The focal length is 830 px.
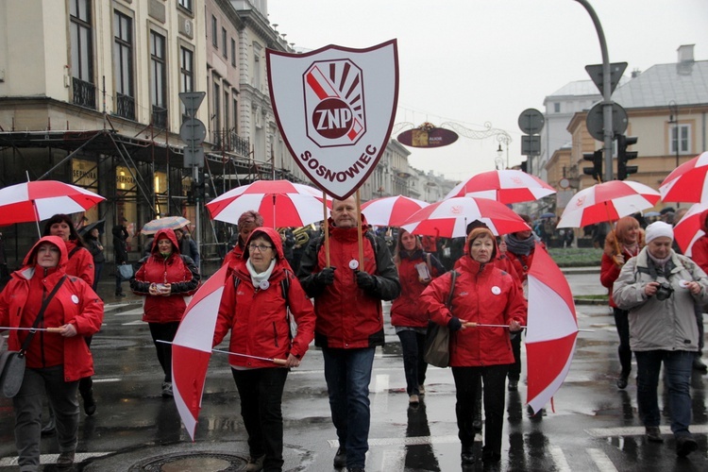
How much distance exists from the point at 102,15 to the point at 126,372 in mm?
18602

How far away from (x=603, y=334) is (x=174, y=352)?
880cm

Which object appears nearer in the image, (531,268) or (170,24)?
(531,268)

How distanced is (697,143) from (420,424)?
55832mm

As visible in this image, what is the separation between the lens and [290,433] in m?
7.08

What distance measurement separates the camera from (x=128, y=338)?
44.2 ft

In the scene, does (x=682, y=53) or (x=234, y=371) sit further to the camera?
(x=682, y=53)

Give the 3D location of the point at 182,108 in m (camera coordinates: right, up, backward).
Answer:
(-6.89, 5.15, -33.38)

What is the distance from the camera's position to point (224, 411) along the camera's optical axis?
26.2ft

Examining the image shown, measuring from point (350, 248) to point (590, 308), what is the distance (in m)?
12.1

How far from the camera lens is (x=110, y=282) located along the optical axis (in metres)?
24.1

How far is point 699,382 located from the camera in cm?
888

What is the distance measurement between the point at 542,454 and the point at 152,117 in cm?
2549

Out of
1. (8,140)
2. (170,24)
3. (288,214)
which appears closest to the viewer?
(288,214)

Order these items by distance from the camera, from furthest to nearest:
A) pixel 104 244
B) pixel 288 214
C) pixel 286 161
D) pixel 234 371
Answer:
pixel 286 161 > pixel 104 244 > pixel 288 214 > pixel 234 371

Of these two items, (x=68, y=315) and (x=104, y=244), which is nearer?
(x=68, y=315)

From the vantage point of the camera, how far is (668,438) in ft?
21.9

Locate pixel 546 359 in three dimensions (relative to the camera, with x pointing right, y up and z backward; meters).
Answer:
(1.36, -0.87, -5.87)

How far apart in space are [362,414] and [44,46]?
772 inches

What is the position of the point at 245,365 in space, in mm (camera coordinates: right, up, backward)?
(-722, -867, -5543)

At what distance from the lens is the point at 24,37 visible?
22.2 m

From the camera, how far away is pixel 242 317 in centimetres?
558

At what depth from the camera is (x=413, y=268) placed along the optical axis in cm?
837
